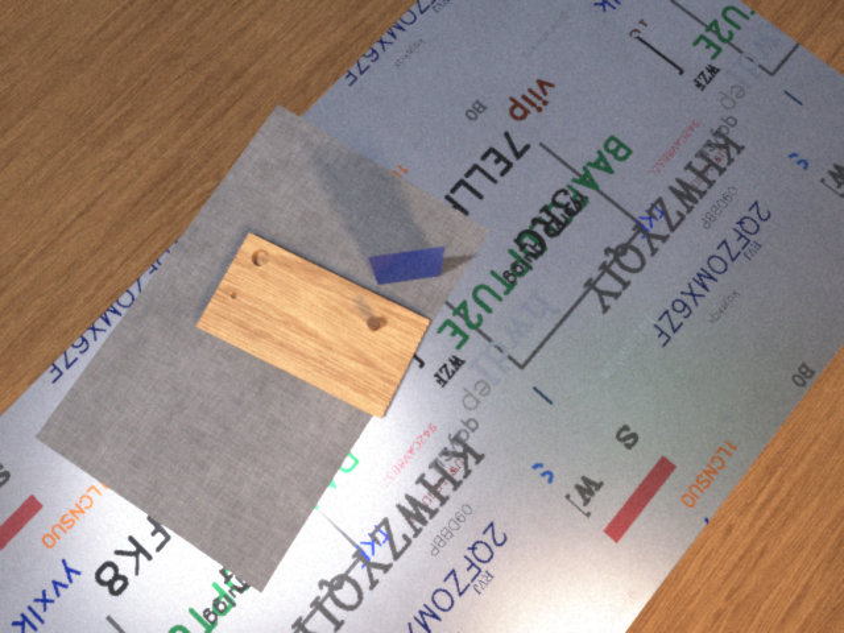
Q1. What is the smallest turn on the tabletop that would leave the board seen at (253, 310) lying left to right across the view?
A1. approximately 26°

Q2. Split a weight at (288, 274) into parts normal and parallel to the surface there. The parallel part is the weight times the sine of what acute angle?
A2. approximately 0°

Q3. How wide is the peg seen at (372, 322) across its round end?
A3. approximately 1.0 cm

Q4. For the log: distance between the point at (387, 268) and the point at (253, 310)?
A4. approximately 13.2 cm

